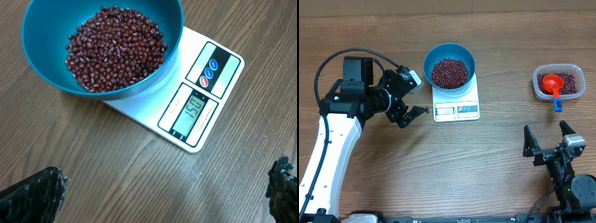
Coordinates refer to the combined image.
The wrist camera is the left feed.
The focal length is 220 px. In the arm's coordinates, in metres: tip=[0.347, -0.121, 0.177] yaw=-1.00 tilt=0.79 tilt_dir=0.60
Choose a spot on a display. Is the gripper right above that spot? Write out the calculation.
Display: pixel (193, 108)
Going straight down, the gripper lands at: (172, 179)
Offset right in the image: about 0.027 m
Offset up in the image: about 0.087 m
Image right, in the arm's axes = (cos(yaw), sin(yaw)) = (cos(-1.00), sin(-1.00)) = (0.540, -0.841)
Image up, in the arm's axes = (-sin(yaw), cos(yaw)) = (0.841, 0.540)
Move = offset right * image right + offset up * image up = 0.027 * (0.540, -0.841) + 0.087 * (0.841, 0.540) = (0.088, 0.024) m
Goal = tip + move = (0.347, -0.121) + (0.088, 0.024) = (0.435, -0.097) m
Length of the move = sqrt(0.088^2 + 0.024^2) = 0.091 m
Lined up (within 0.02 m)? 0.091 >= 0.02, so no
